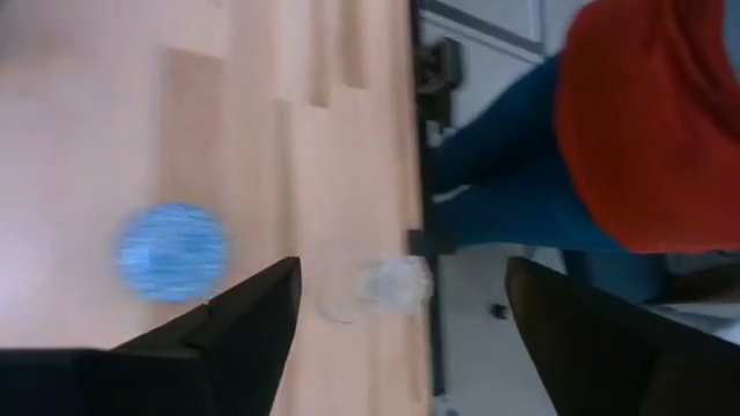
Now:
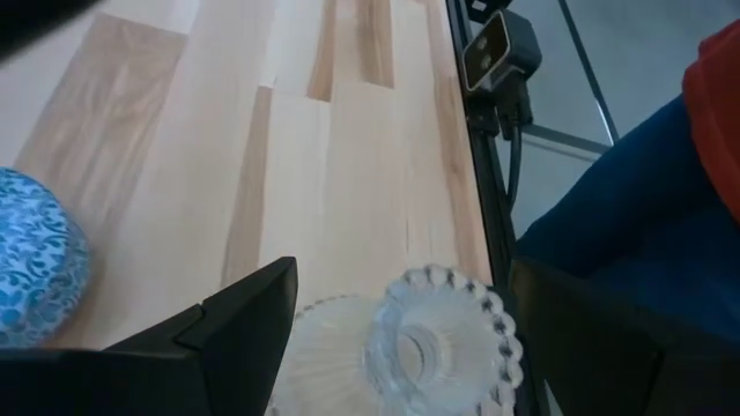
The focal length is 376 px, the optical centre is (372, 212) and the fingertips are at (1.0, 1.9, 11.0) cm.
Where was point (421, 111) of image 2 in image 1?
[386, 107]
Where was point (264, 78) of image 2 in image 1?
[279, 90]
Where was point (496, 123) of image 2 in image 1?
[434, 118]
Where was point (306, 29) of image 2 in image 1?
[303, 36]
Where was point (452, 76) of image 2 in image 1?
[408, 72]
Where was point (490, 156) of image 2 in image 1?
[428, 142]
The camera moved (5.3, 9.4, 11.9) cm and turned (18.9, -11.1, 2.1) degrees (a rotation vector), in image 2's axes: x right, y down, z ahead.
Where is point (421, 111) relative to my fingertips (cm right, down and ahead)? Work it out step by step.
Same point in image 1: (386, 107)
Lens distortion: small
Corrected for the turn = (386, 107) rotated by (-18.9, 11.1, -2.1) degrees = (458, 231)
Parallax in y = 231 − 111 = 120 px
Pixels from centre = 231 − 212 = 19 px
Depth = (focal length × move down − pixels from centre × move ahead) / parallax = (376 × 9.4 − 19 × 11.9) / 120 = (3534.4 − 226.1) / 120 = 3308.3 / 120 = 27.6 cm
Right of the camera = (x − centre x) × depth / focal length = (421 − 372) × 27.6 / 376 = 3.6 cm
Down from the camera = (y − centre y) × depth / focal length = (111 − 212) × 27.6 / 376 = -7.4 cm
From the fingertips = (right, down, depth) − fingertips = (3.6, -7.4, 27.6) − (1.0, 1.9, 11.0) = (2.6, -9.3, 16.6) cm
Is that point where the fingertips would close? no
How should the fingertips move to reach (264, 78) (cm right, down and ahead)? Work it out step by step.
Same point in image 1: (279, 90)
Lens distortion: small
Corrected for the turn = (279, 90) rotated by (-18.9, 11.1, -2.1) degrees = (355, 222)
Parallax in y = 222 − 78 = 144 px
Pixels from centre = 222 − 212 = 10 px
Depth = (focal length × move down − pixels from centre × move ahead) / parallax = (376 × 9.4 − 10 × 11.9) / 144 = (3534.4 − 119) / 144 = 3415.4 / 144 = 23.7 cm
Right of the camera = (x − centre x) × depth / focal length = (264 − 372) × 23.7 / 376 = -6.8 cm
Down from the camera = (y − centre y) × depth / focal length = (78 − 212) × 23.7 / 376 = -8.4 cm
From the fingertips = (right, down, depth) − fingertips = (-6.8, -8.4, 23.7) − (1.0, 1.9, 11.0) = (-7.8, -10.3, 12.7) cm
Is that point where the fingertips would close? no
